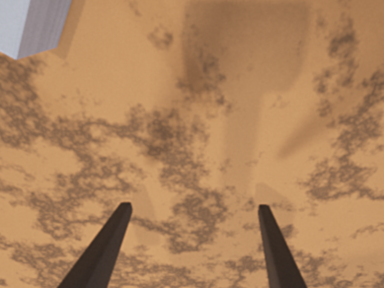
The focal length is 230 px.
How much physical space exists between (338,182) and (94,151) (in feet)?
0.454

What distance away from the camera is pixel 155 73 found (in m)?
0.100

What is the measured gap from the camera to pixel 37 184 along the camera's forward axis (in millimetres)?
137

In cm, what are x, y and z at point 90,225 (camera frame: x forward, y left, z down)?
(15.4, 6.6, 5.3)

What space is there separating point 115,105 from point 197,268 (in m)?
0.141

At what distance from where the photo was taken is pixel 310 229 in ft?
0.493

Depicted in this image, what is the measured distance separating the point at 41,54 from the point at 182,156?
0.246 ft

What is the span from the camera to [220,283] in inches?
7.47

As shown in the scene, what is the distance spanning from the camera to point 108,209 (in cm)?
14.6

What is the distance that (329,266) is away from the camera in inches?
6.83

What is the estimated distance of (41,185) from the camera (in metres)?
0.137

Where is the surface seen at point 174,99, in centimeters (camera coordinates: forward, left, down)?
(10.6, 0.8, -2.1)

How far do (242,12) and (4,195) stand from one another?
0.162 metres

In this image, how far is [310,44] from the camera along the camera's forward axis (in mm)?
90

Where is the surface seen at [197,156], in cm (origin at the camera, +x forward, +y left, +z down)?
(12.2, -0.3, 0.7)

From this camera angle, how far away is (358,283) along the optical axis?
186 millimetres
